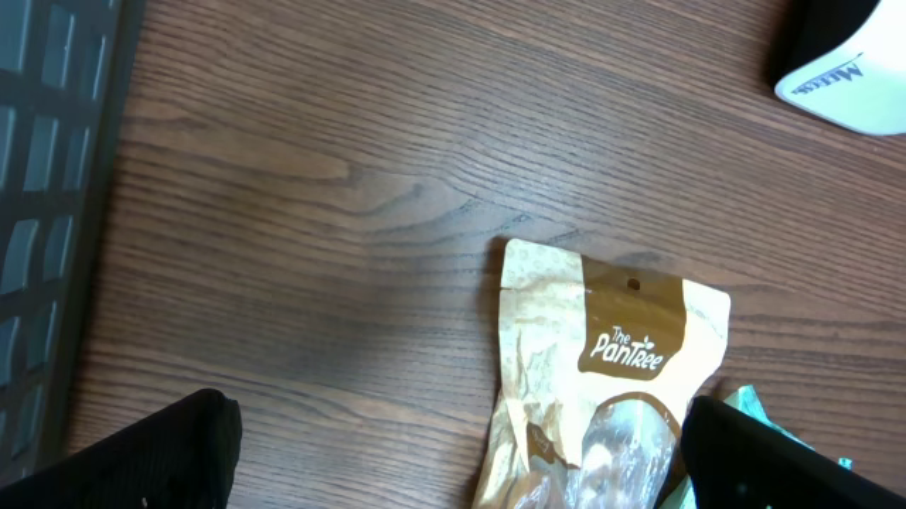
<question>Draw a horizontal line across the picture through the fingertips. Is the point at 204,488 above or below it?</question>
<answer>below</answer>
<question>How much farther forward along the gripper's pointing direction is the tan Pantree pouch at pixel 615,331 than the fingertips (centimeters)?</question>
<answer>12.3</answer>
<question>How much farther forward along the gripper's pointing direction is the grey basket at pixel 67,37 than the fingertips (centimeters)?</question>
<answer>10.5</answer>
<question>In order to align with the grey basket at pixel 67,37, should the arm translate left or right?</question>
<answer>left</answer>
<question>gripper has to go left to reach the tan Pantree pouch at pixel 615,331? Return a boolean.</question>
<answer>false</answer>
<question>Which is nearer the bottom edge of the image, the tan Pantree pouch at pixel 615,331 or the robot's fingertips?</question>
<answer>the robot's fingertips</answer>
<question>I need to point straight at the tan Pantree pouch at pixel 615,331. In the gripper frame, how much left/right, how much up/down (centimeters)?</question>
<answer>8.2 right, then 6.6 down</answer>
